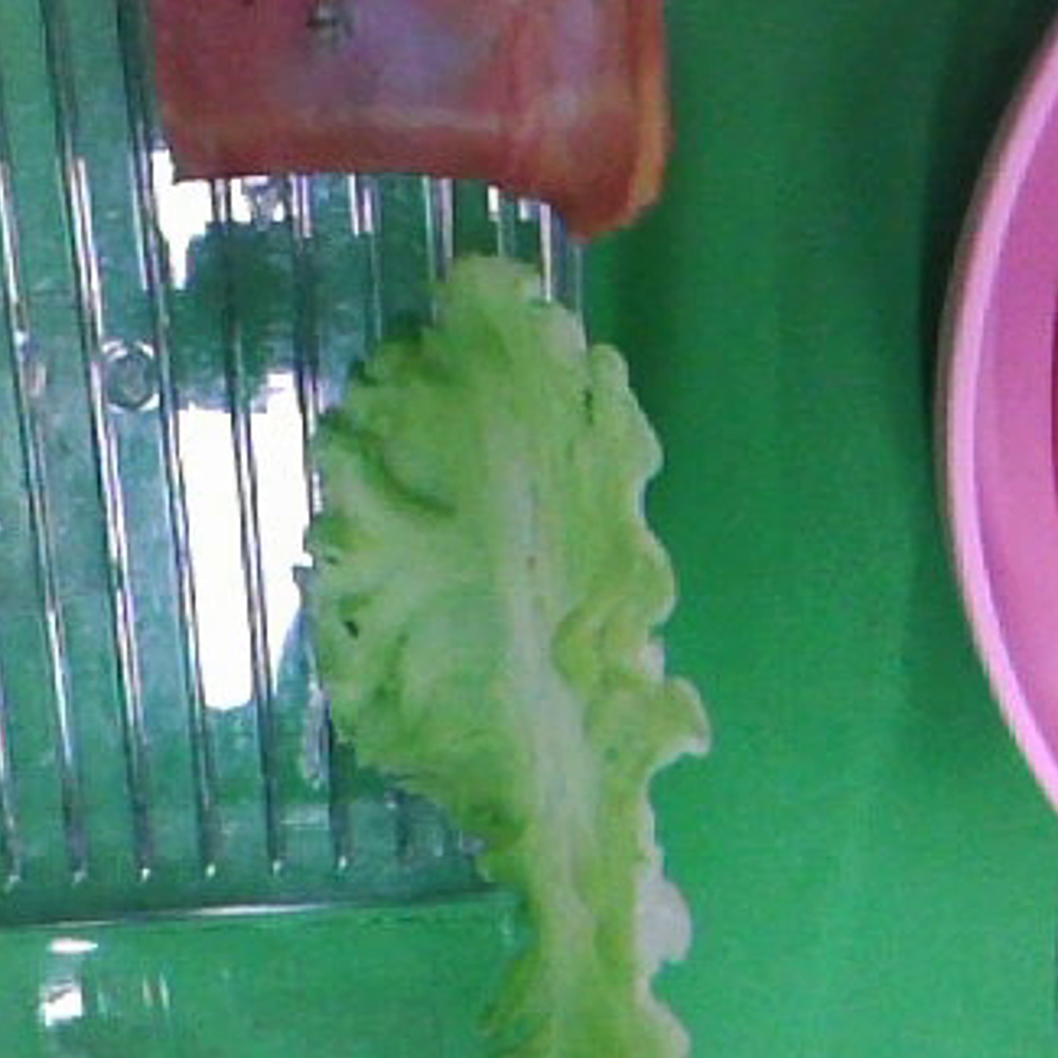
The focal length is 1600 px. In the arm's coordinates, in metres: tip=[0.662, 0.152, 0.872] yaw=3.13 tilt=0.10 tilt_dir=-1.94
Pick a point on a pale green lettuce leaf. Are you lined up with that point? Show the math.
Pale green lettuce leaf: at (512, 646)
Going straight down, the gripper lands at: (412, 456)
Error right in the picture ≈ 0.015 m
Error up in the picture ≈ -0.028 m
Picture right, in the arm's axes = (cos(yaw), sin(yaw)) = (cos(3.13), sin(3.13)) = (-1.000, 0.012)
Picture up, in the arm's axes = (-sin(yaw), cos(yaw)) = (-0.012, -1.000)
Move = error right × picture right + error up × picture up = 0.015 × (-1.000, 0.012) + (-0.028) × (-0.012, -1.000) = (-0.015, 0.028) m
Goal = tip + move = (0.662, 0.152) + (-0.015, 0.028) = (0.647, 0.180) m
Distance to move = √((-0.015)² + 0.028²) = 0.032 m
Lined up (within 0.02 m)? 0.032 ≥ 0.02, so no
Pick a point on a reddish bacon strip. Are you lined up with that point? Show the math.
Reddish bacon strip: at (402, 27)
Going straight down, the gripper lands at: (412, 456)
Error right in the picture ≈ -0.002 m
Error up in the picture ≈ 0.063 m
Picture right, in the arm's axes = (cos(yaw), sin(yaw)) = (cos(3.13), sin(3.13)) = (-1.000, 0.012)
Picture up, in the arm's axes = (-sin(yaw), cos(yaw)) = (-0.012, -1.000)
Move = error right × picture right + error up × picture up = -0.002 × (-1.000, 0.012) + 0.063 × (-0.012, -1.000) = (0.001, -0.063) m
Goal = tip + move = (0.662, 0.152) + (0.001, -0.063) = (0.663, 0.089) m
Distance to move = √(0.001² + (-0.063)²) = 0.063 m
Lined up (within 0.02 m)? 0.063 ≥ 0.02, so no
